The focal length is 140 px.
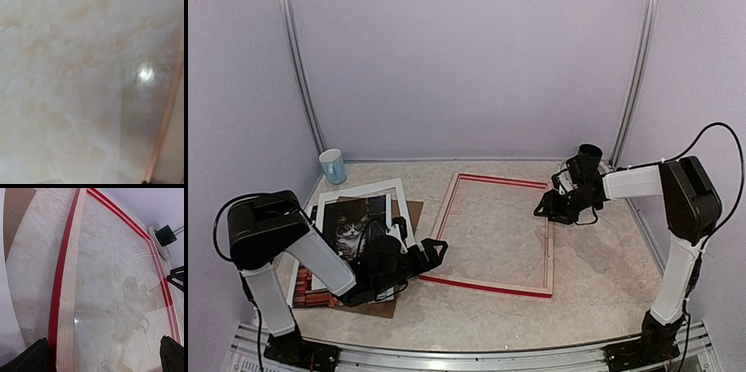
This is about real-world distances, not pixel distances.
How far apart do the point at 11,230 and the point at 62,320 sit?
107 millimetres

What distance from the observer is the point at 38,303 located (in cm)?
11.9

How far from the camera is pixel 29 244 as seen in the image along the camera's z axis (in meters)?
0.14

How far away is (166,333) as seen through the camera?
0.27m

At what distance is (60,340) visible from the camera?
0.327 ft

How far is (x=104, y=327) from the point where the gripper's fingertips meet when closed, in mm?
66

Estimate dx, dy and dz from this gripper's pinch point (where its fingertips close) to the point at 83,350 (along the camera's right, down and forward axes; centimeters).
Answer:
(-1.8, 2.2, 3.3)

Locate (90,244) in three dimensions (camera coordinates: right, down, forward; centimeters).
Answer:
(-0.3, -5.7, 21.2)

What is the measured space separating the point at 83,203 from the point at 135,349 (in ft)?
0.86

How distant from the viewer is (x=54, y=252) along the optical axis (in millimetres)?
157

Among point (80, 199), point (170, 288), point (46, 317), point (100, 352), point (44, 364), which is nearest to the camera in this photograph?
point (44, 364)

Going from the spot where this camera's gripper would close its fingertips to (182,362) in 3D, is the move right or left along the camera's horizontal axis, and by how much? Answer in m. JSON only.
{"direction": "right", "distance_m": 0.044}

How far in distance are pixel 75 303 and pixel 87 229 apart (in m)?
0.14

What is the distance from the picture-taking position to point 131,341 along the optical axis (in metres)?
0.18

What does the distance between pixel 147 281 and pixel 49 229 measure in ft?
0.81

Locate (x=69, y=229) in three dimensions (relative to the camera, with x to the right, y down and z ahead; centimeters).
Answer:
(-3.1, -6.7, 17.0)

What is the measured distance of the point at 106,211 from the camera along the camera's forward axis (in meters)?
0.32

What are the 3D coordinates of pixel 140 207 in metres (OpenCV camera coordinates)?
(0.212, -0.327, 0.520)

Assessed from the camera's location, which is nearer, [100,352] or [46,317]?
[46,317]

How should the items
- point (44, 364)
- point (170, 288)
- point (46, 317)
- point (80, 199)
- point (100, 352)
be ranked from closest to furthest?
point (44, 364) → point (46, 317) → point (100, 352) → point (80, 199) → point (170, 288)

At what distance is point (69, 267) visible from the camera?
0.453 feet

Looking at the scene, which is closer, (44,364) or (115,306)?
(44,364)

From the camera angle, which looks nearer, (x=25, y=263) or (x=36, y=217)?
(x=25, y=263)

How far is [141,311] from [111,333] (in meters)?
0.10

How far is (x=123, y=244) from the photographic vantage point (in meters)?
0.30

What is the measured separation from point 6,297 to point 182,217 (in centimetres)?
83.7

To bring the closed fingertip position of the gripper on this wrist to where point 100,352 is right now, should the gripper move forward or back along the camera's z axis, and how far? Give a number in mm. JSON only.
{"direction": "forward", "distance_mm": 45}
